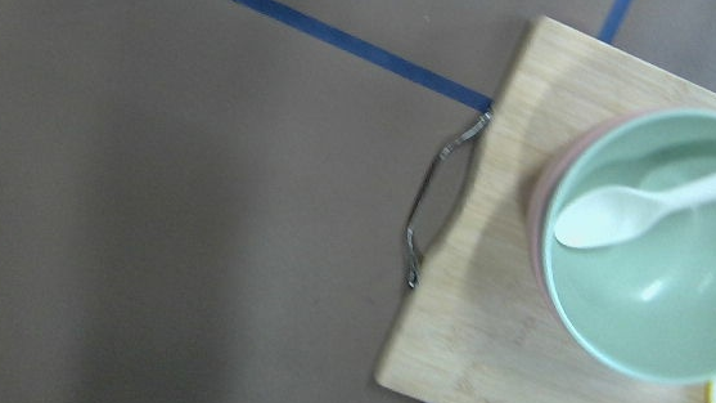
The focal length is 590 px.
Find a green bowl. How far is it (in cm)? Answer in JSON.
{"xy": [675, 305], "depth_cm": 32.4}
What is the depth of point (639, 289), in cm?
33.4
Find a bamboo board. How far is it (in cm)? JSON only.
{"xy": [478, 348], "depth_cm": 35.3}
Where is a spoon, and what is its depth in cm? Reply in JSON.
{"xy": [616, 213], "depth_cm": 31.8}
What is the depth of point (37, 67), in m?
0.328
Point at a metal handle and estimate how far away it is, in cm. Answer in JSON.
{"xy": [413, 254], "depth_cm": 35.3}
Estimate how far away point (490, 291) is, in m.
0.350
